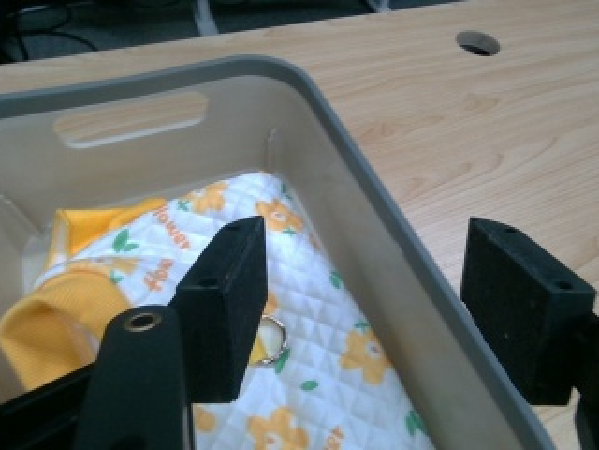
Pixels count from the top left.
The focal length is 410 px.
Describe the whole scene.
A grey-beige plastic bin sits on a light wood table. Inside it is a white quilted cloth item with yellow flowers, green leaves and yellow fabric parts. Two black gripper jaws are open over the scene, one above the bin and one to its right.
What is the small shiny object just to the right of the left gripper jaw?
A metal ring
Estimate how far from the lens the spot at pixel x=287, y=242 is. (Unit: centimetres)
21.8 cm.
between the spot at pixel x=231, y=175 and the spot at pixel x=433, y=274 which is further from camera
The spot at pixel x=231, y=175.
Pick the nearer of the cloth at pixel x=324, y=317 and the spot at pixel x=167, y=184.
The cloth at pixel x=324, y=317.
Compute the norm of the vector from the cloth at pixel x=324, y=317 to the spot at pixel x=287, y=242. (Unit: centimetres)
4.4 cm.
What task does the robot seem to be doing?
It seems to be reaching to grip the side of the bin or something in it.
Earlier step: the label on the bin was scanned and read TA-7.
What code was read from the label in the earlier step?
TA-7
